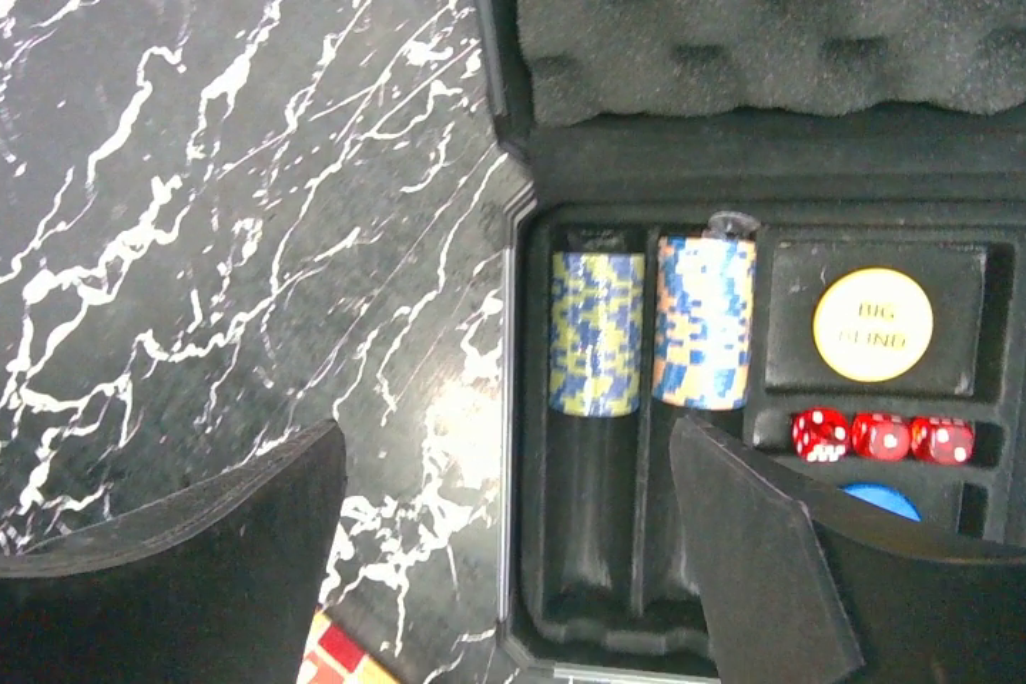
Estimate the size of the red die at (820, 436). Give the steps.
Actual size ≈ 2.3 cm
Endpoints: (820, 408), (820, 460)
Size in pixels = 460 - 408 = 52 px
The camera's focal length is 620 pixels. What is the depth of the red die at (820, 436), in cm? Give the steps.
Distance = focal length × actual size / size in pixels = 620 × 2.3 / 52 = 27.4 cm
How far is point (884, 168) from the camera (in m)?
0.21
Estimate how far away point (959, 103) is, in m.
0.21
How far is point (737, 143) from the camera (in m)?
0.22
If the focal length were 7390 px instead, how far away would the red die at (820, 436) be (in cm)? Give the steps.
Distance = focal length × actual size / size in pixels = 7390 × 2.3 / 52 = 326.9 cm
